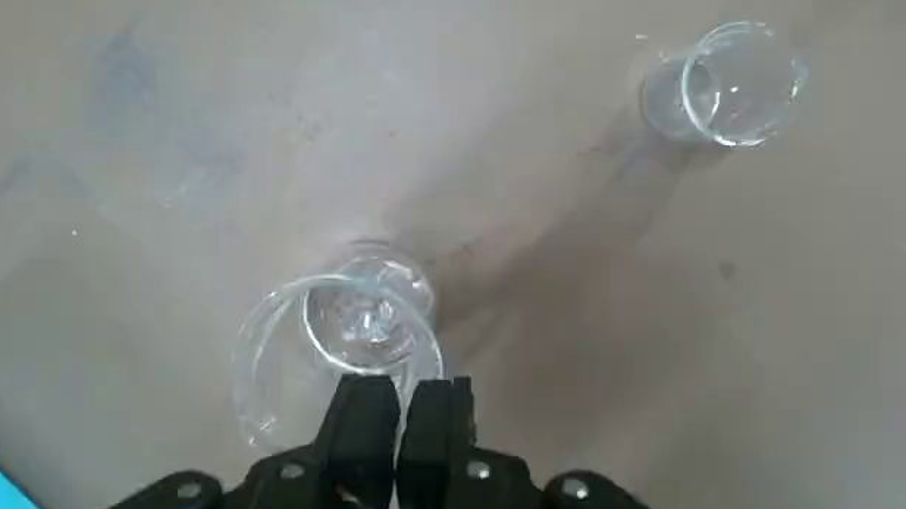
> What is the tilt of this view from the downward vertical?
11 degrees
